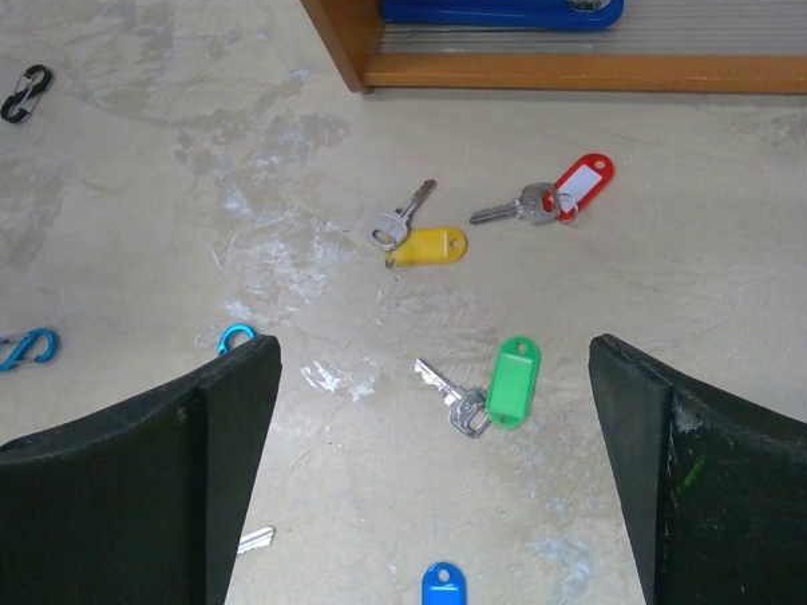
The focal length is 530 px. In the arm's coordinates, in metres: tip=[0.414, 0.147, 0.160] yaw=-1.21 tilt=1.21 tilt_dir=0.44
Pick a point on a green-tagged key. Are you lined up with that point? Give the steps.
Green-tagged key: at (510, 380)
Spot straight below the gripper: (485, 400)
Error right in the picture: about 0.013 m
Error up in the picture: about 0.010 m
Picture right, in the arm's axes = (cos(yaw), sin(yaw)) = (cos(-1.21), sin(-1.21)) = (0.353, -0.936)
Picture up, in the arm's axes = (-sin(yaw), cos(yaw)) = (0.936, 0.353)
Move = error right * picture right + error up * picture up = 0.013 * (0.353, -0.936) + 0.010 * (0.936, 0.353) = (0.014, -0.009) m
Target = tip + move = (0.414, 0.147) + (0.014, -0.009) = (0.428, 0.138) m
Length of the move = sqrt(0.014^2 + (-0.009)^2) = 0.017 m
Lined up (within 0.02 m)? 0.017 < 0.02, so yes
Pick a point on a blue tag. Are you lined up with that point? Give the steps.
Blue tag: at (443, 586)
Spot straight below the gripper: (485, 400)
Error right in the picture: about -0.025 m
Error up in the picture: about -0.092 m
Picture right, in the arm's axes = (cos(yaw), sin(yaw)) = (cos(-1.21), sin(-1.21)) = (0.353, -0.936)
Picture up, in the arm's axes = (-sin(yaw), cos(yaw)) = (0.936, 0.353)
Move = error right * picture right + error up * picture up = -0.025 * (0.353, -0.936) + (-0.092) * (0.936, 0.353) = (-0.095, -0.009) m
Target = tip + move = (0.414, 0.147) + (-0.095, -0.009) = (0.319, 0.138) m
Length of the move = sqrt((-0.095)^2 + (-0.009)^2) = 0.095 m
Lined up (within 0.02 m)? 0.095 >= 0.02, so no
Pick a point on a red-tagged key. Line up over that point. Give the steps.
Red-tagged key: at (576, 186)
Spot straight below the gripper: (485, 400)
Error right in the picture: about 0.056 m
Error up in the picture: about 0.120 m
Picture right, in the arm's axes = (cos(yaw), sin(yaw)) = (cos(-1.21), sin(-1.21)) = (0.353, -0.936)
Picture up, in the arm's axes = (-sin(yaw), cos(yaw)) = (0.936, 0.353)
Move = error right * picture right + error up * picture up = 0.056 * (0.353, -0.936) + 0.120 * (0.936, 0.353) = (0.132, -0.010) m
Target = tip + move = (0.414, 0.147) + (0.132, -0.010) = (0.546, 0.137) m
Length of the move = sqrt(0.132^2 + (-0.010)^2) = 0.132 m
Lined up before the move (within 0.02 m)? 0.132 >= 0.02, so no
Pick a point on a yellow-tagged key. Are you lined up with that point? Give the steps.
Yellow-tagged key: at (426, 245)
Spot straight below the gripper: (485, 400)
Error right in the picture: about -0.033 m
Error up in the picture: about 0.089 m
Picture right, in the arm's axes = (cos(yaw), sin(yaw)) = (cos(-1.21), sin(-1.21)) = (0.353, -0.936)
Picture up, in the arm's axes = (-sin(yaw), cos(yaw)) = (0.936, 0.353)
Move = error right * picture right + error up * picture up = -0.033 * (0.353, -0.936) + 0.089 * (0.936, 0.353) = (0.072, 0.062) m
Target = tip + move = (0.414, 0.147) + (0.072, 0.062) = (0.486, 0.209) m
Length of the move = sqrt(0.072^2 + 0.062^2) = 0.095 m
Lined up (within 0.02 m)? 0.095 >= 0.02, so no
